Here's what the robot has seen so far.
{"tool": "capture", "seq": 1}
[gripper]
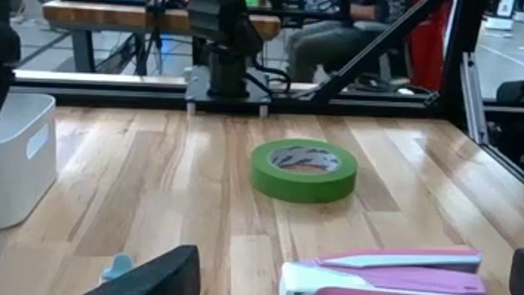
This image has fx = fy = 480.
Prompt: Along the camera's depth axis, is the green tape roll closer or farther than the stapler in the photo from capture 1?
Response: farther

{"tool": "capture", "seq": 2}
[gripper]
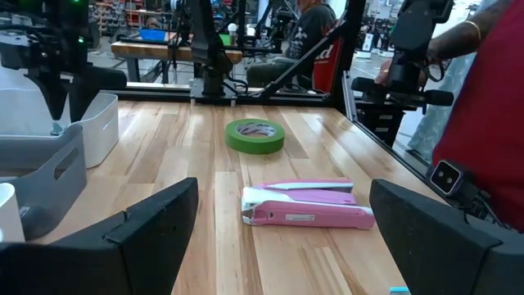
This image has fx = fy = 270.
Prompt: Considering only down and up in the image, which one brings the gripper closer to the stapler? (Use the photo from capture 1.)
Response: down

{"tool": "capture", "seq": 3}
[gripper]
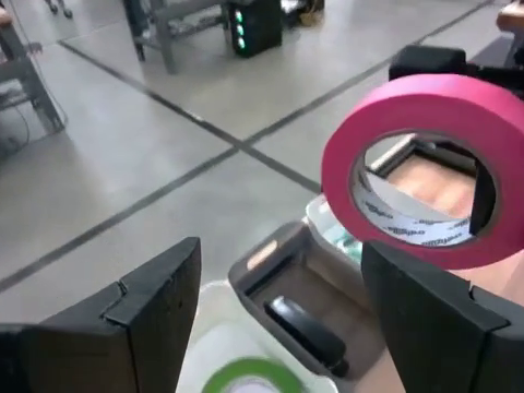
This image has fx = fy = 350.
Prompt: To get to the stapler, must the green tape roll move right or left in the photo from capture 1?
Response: right

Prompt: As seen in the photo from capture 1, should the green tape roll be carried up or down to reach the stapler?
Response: down

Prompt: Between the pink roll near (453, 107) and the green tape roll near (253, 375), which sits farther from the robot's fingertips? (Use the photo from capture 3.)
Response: green tape roll

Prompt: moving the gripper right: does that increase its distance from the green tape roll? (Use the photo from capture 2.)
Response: yes

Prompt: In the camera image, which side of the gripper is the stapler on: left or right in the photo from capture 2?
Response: right

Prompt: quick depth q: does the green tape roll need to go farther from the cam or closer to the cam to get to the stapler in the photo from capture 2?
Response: closer

